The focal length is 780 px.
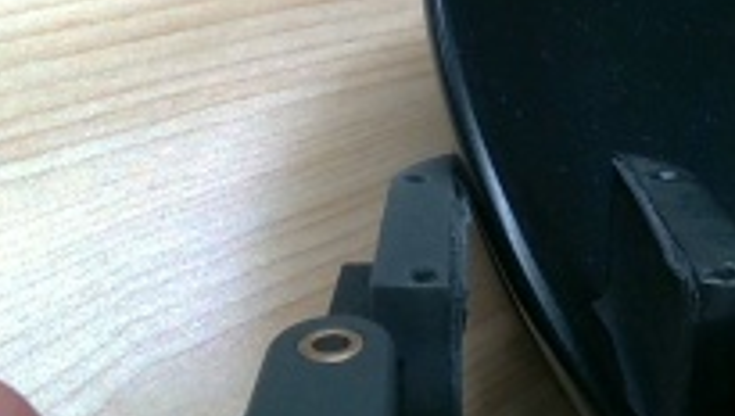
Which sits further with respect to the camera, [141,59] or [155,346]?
[141,59]

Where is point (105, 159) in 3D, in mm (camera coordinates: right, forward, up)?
(-49, 156, 9)

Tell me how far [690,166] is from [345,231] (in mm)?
81

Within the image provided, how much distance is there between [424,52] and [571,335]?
117 mm

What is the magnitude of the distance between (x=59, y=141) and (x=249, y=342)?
52 mm

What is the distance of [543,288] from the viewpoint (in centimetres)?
9.3

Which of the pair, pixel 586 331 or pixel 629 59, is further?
pixel 629 59

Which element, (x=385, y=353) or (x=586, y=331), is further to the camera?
(x=586, y=331)

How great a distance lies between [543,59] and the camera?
16.3cm

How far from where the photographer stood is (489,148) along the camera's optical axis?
9.9 cm

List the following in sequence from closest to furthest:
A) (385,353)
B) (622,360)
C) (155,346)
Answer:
(385,353)
(622,360)
(155,346)

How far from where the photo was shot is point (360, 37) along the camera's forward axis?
19.0cm

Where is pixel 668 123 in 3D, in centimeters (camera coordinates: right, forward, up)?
(7.1, 17.5, 2.0)

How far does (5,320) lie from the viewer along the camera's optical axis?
0.453 feet

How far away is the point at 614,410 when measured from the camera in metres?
0.09

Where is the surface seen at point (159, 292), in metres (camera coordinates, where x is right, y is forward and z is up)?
(-0.037, 0.148, -0.015)

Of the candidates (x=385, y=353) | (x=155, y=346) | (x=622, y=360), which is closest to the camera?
(x=385, y=353)

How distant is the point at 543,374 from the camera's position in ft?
0.53

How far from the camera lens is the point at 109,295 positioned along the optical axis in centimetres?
14.5

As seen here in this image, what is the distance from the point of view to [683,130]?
177 mm

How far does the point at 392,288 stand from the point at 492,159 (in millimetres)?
28

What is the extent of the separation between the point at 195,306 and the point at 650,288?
0.298 ft

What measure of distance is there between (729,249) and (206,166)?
111 mm
